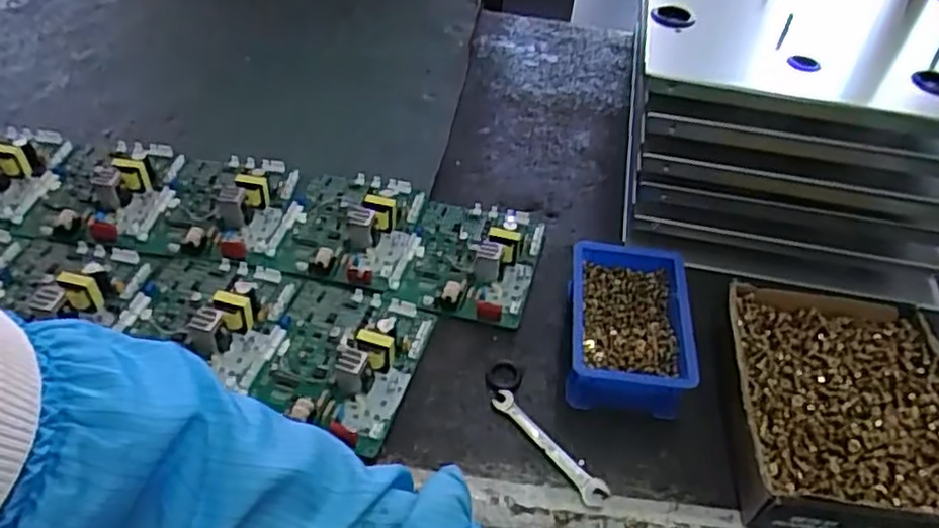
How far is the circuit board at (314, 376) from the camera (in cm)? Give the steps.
Edges: (428, 313), (366, 459)
Physical span across the view ≈ 13.4 cm
Span in the image = sqrt((428 - 366)^2 + (459 - 313)^2) = 159 px
Focal length ≈ 720 px
Distance from the camera = focal length * physical span / span in the image = 720 * 13.4 / 159 = 60.7 cm
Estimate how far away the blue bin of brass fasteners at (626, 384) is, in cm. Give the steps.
Edges: (631, 247), (631, 410)
Physical span across the view ≈ 14.5 cm
Span in the image = 410 - 247 = 163 px
Distance from the camera = focal length * physical span / span in the image = 720 * 14.5 / 163 = 64.0 cm
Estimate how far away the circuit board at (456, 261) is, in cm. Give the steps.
Edges: (412, 234), (538, 263)
Physical span across the view ≈ 12.8 cm
Span in the image = sqrt((538 - 412)^2 + (263 - 234)^2) = 129 px
Distance from the camera = focal length * physical span / span in the image = 720 * 12.8 / 129 = 71.4 cm
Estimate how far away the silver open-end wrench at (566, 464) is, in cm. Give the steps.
Edges: (495, 394), (604, 503)
Physical span across the view ≈ 12.4 cm
Span in the image = sqrt((604 - 495)^2 + (503 - 394)^2) = 154 px
Distance from the camera = focal length * physical span / span in the image = 720 * 12.4 / 154 = 58.0 cm
